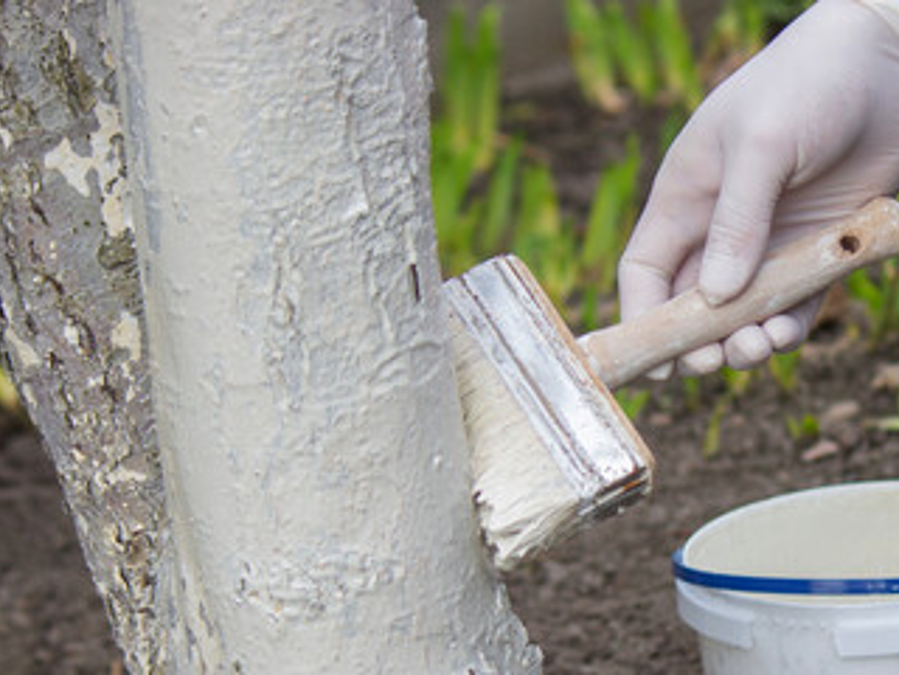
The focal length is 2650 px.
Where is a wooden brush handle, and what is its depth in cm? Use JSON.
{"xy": [757, 299], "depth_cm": 113.0}
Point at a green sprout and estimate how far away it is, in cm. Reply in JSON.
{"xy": [611, 217], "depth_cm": 186.7}
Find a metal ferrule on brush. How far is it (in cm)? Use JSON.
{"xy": [552, 383], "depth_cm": 104.8}
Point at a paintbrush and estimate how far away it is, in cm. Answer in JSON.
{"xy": [568, 378], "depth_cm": 105.0}
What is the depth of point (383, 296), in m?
0.990
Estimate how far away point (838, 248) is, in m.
1.112
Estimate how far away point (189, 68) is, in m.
0.952
